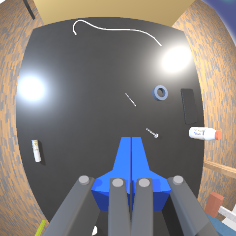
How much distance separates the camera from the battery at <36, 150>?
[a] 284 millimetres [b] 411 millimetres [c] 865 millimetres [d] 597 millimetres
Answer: a
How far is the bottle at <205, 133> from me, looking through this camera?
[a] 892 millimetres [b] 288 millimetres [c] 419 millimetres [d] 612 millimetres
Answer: b
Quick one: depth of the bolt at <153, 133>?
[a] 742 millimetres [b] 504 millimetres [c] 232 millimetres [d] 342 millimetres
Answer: d
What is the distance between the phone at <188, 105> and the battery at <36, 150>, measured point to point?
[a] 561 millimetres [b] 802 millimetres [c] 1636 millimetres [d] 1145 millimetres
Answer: a
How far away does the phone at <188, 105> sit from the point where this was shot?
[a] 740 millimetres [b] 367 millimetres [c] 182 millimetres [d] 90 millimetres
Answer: b
